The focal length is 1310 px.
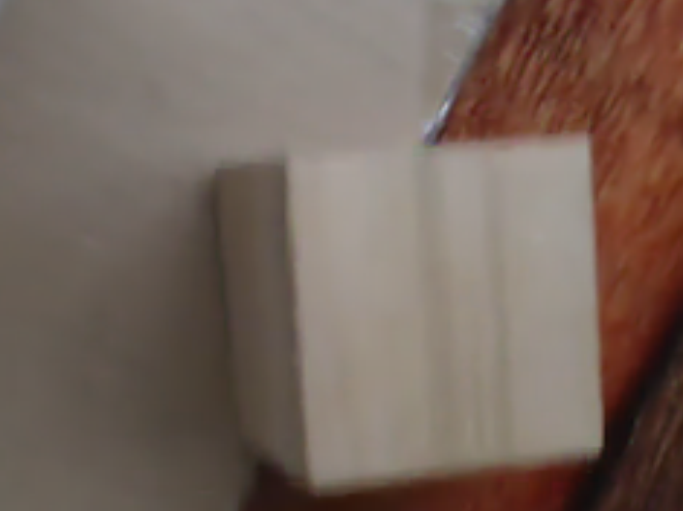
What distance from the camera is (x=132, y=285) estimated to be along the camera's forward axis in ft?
0.943

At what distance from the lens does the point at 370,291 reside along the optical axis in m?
0.237

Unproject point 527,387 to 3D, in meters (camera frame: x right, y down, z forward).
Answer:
(0.035, 0.025, 0.245)

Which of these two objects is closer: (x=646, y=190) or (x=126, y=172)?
(x=126, y=172)

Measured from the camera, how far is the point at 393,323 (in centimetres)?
23.8

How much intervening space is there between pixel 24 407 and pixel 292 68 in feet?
0.313

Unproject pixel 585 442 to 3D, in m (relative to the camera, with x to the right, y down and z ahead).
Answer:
(0.046, 0.036, 0.249)

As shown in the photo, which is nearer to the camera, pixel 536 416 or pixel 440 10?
pixel 536 416

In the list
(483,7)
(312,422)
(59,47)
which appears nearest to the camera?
(312,422)

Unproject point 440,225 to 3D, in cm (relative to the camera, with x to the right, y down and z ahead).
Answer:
(1.8, -0.6, 24.0)

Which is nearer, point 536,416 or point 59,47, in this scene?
point 536,416

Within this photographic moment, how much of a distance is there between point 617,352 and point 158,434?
110 mm

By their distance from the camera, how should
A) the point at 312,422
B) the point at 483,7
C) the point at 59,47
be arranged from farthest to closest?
1. the point at 483,7
2. the point at 59,47
3. the point at 312,422

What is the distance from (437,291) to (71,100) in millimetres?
97

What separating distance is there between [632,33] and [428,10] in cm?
5.1

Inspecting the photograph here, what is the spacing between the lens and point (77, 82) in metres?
0.285

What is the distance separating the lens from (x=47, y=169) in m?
0.284

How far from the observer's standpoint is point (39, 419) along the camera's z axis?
28.3 centimetres

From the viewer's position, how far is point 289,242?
0.237 metres

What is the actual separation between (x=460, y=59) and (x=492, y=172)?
0.068 m

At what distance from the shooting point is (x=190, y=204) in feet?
0.952

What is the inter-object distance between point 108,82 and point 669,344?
14.5 cm

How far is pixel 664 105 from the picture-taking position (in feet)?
1.037
